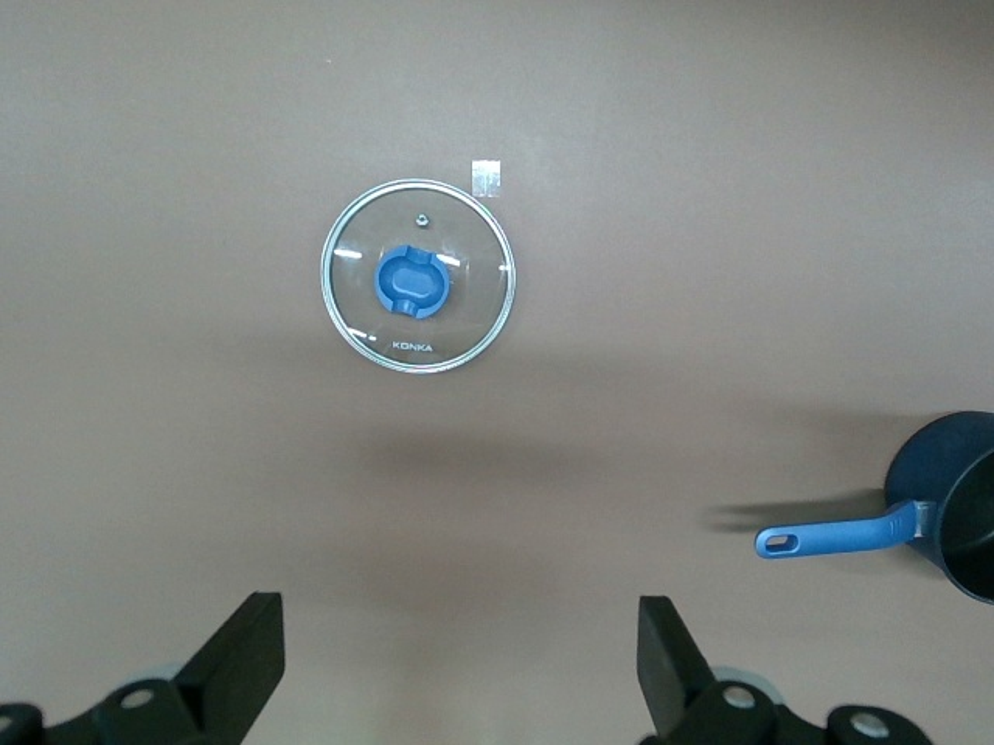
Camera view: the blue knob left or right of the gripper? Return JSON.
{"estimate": "left"}
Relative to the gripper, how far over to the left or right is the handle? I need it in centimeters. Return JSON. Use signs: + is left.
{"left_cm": -27.5}
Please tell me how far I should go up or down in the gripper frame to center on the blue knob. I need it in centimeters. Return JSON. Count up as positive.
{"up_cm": 11.7}
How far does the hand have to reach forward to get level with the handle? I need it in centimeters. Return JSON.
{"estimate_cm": 33.3}
